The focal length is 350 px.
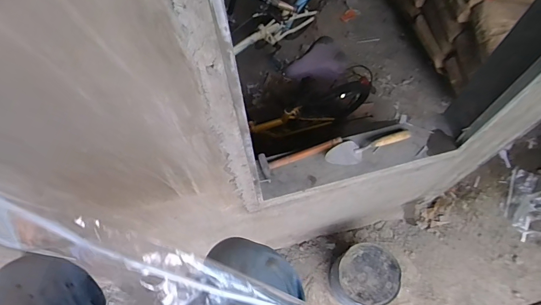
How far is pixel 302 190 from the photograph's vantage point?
1.138 metres

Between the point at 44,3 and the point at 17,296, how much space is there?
16.75 inches

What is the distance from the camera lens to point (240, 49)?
5.956 ft

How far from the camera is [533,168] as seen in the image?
1.988m

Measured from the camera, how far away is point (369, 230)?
1960 mm

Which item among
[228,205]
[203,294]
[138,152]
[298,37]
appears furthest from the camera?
[298,37]

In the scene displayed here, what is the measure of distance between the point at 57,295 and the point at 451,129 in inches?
43.97

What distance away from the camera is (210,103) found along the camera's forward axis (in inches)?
22.29

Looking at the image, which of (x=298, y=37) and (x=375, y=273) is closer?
(x=375, y=273)

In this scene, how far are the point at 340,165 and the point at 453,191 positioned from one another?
1140 mm

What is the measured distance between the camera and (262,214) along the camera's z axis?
1.241 meters

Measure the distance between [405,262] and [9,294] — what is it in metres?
1.807

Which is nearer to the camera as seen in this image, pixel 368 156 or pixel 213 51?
pixel 213 51

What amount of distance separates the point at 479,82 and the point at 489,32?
3.006ft

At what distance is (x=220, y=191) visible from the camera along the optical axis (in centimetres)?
94.6

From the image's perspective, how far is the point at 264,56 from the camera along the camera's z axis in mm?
2277

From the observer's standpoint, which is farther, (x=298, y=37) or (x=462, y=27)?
(x=298, y=37)

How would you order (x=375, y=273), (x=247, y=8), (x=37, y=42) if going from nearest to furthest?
(x=37, y=42), (x=247, y=8), (x=375, y=273)

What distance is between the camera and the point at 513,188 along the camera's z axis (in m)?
1.987

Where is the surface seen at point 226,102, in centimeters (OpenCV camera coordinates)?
(-7.1, -8.0, 57.3)

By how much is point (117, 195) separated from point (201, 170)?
19.3 cm

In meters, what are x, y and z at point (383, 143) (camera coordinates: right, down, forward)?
(0.368, -0.028, 1.151)

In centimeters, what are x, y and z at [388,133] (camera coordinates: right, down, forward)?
(38.4, -6.1, 115.4)
